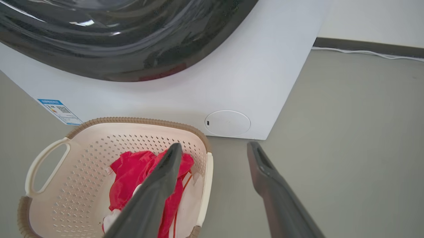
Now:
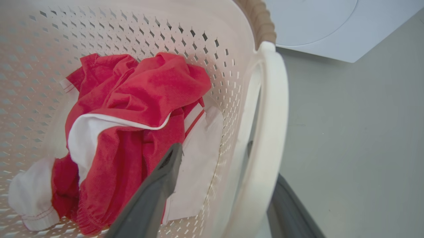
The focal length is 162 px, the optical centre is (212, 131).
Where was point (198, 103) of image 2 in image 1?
[188, 172]
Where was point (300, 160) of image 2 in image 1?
[246, 193]
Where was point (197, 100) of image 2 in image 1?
[188, 171]
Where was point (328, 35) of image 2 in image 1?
[246, 127]
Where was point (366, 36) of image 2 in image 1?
[263, 126]
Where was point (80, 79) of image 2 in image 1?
[117, 166]
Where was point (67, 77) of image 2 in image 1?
[110, 165]
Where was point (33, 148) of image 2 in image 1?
[91, 211]
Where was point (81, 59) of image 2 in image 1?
[120, 155]
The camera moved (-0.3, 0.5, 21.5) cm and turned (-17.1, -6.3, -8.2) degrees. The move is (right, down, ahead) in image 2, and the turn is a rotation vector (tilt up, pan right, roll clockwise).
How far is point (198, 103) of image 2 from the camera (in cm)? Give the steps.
Match in image 1: (188, 172)
Lens distortion: small
Without the rotation = (188, 172) rotated by (17.1, 6.3, 8.2) degrees = (204, 120)
Shift in y = 120 − 103 = 17 px
Pixels from centre = 120 − 131 = -11 px
Depth = (focal length × move down − pixels from centre × move ahead) / shift = (162 × 0.5 − (-11) × 21.5) / 17 = (81 − (-236.5)) / 17 = 317.5 / 17 = 18.7 cm
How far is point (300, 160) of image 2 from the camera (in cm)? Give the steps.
Match in image 1: (246, 193)
Lens distortion: small
Without the rotation = (246, 193) rotated by (17.1, 6.3, 8.2) degrees = (257, 148)
Shift in x = 257 − 300 = -43 px
Pixels from centre = 257 − 212 = 45 px
Depth = (focal length × move right − pixels from centre × move ahead) / shift = (162 × (-0.3) − 45 × 21.5) / (-43) = (-48.6 − 967.5) / (-43) = -1016.1 / (-43) = 23.6 cm
